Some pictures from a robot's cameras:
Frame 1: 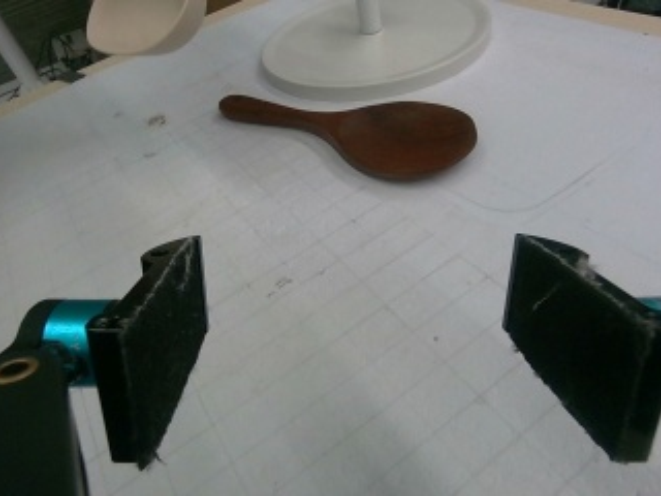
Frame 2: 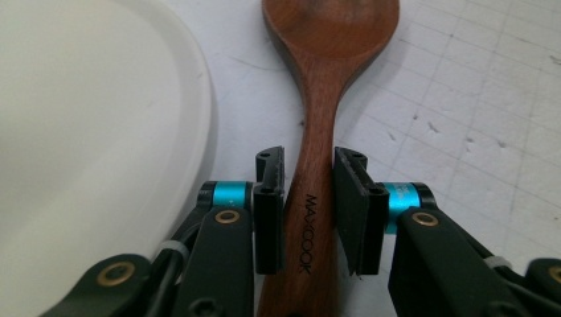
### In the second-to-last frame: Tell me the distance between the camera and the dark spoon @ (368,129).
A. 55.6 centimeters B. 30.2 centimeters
B

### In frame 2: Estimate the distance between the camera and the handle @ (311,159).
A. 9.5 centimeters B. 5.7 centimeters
A

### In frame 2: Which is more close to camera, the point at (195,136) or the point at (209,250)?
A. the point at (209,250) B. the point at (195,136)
A

